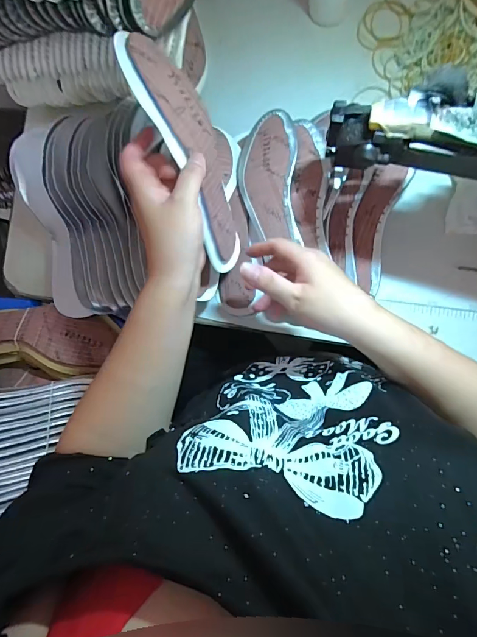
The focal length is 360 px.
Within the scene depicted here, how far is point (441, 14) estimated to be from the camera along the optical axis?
440 mm

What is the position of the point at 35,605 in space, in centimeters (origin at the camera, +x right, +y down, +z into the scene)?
(-9.8, 13.8, 17.4)

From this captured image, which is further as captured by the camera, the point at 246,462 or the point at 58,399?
the point at 58,399

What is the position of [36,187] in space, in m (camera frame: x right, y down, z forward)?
(-0.262, -0.170, 0.469)

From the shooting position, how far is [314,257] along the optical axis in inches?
13.22

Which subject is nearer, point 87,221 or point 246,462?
point 246,462

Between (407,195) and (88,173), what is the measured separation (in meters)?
0.40

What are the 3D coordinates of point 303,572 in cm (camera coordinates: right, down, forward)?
(3.0, 11.8, 16.7)

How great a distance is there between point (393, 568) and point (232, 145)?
0.47 meters

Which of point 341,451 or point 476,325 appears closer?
point 341,451

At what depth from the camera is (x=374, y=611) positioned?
157mm

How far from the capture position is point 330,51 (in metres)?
0.48

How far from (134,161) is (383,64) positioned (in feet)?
1.21

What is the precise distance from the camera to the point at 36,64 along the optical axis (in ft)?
1.39

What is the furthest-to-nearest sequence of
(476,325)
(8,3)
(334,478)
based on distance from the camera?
(476,325)
(8,3)
(334,478)

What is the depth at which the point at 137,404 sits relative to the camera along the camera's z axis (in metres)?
0.35

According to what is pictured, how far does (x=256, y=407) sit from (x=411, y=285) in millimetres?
311

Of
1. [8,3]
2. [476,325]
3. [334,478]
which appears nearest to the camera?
[334,478]

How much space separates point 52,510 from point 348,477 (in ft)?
0.63

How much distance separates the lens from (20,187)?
494 millimetres

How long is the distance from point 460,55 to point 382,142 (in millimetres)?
233

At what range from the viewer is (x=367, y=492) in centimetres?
20.0

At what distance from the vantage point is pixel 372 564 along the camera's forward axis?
0.564ft
